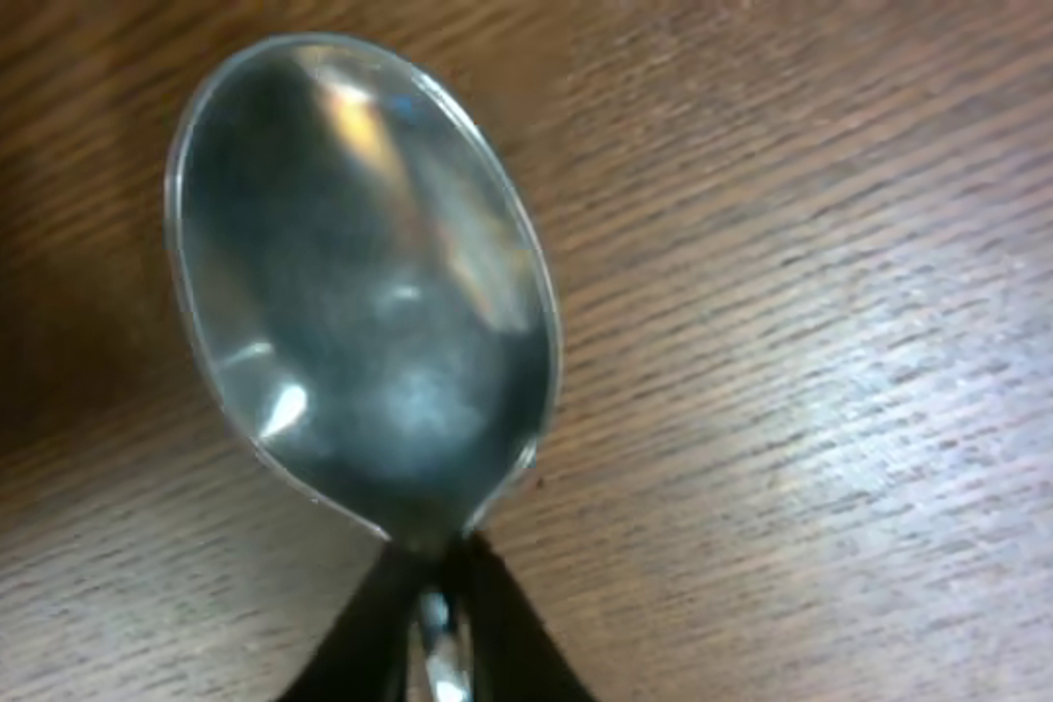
Q: I'm curious how long the metal spoon is. Answer in cm. Round it.
A: 7 centimeters
Q: Compute the depth of the metal spoon in camera coordinates. Answer in cm. Round it.
A: 8 centimeters
Q: From this photo, how wide is the metal spoon? Answer in cm. Round it.
A: 5 centimeters
